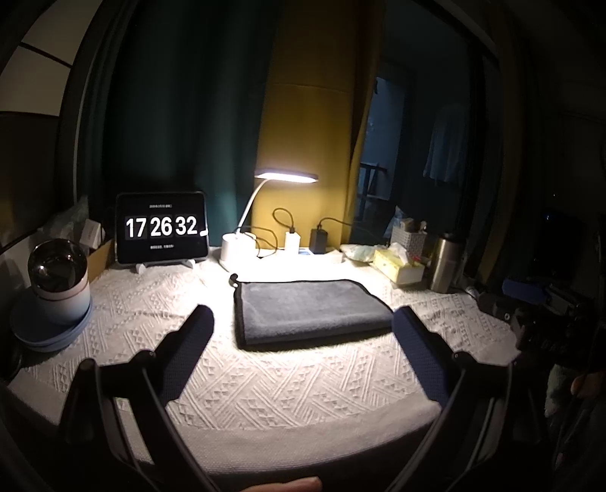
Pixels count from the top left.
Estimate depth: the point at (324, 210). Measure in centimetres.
67.6 cm

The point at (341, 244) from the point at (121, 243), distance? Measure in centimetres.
65.3 cm

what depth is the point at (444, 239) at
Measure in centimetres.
52.3 cm

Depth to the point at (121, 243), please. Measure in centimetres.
43.2 cm

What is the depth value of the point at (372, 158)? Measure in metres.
2.574 m

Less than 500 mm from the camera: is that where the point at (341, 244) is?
nope

